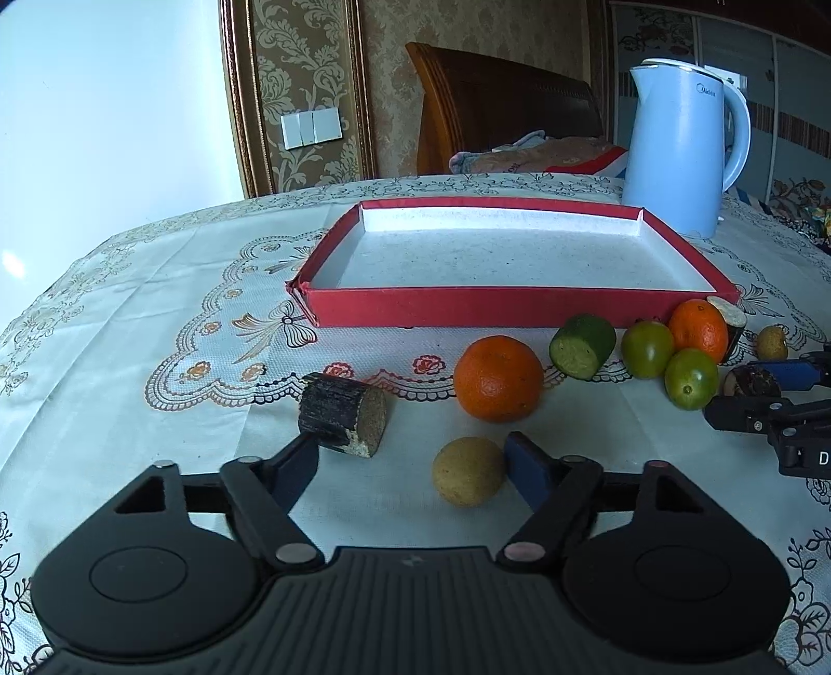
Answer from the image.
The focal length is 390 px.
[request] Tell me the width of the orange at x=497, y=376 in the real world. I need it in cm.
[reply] 4.3 centimetres.
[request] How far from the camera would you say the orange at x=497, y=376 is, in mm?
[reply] 170 millimetres.
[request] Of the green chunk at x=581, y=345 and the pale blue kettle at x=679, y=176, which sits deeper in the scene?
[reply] The pale blue kettle.
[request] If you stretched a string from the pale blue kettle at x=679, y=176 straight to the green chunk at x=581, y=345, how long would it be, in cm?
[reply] 37.0 centimetres.
